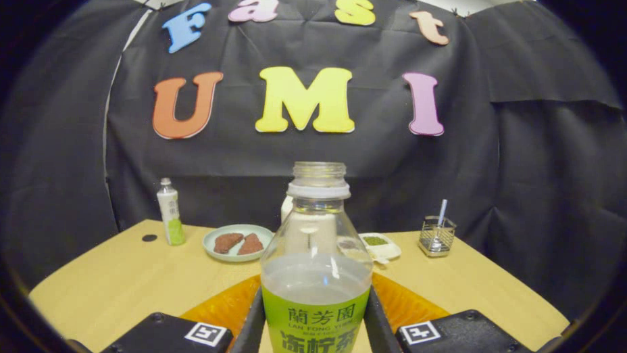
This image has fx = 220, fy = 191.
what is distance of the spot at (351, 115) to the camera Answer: about 725 mm
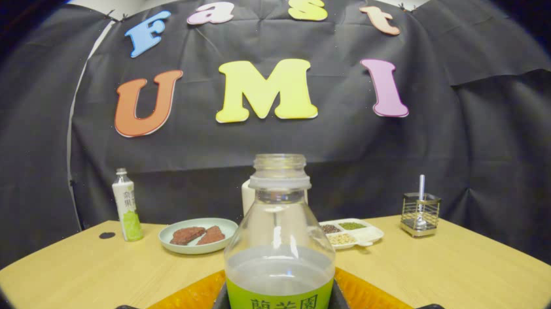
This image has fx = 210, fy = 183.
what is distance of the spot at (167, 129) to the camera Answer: about 673 mm
